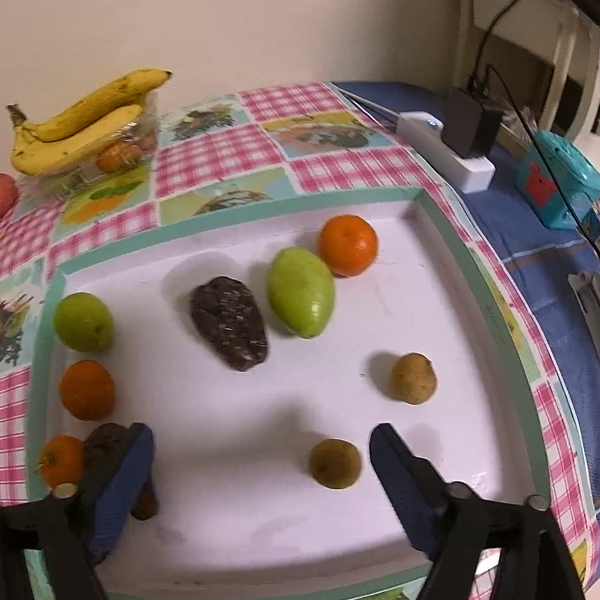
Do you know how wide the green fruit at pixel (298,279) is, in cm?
3.9cm
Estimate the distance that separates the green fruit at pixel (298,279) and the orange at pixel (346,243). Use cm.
4.2cm
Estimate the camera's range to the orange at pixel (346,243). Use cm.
17.2cm
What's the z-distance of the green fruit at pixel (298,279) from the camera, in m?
0.159m
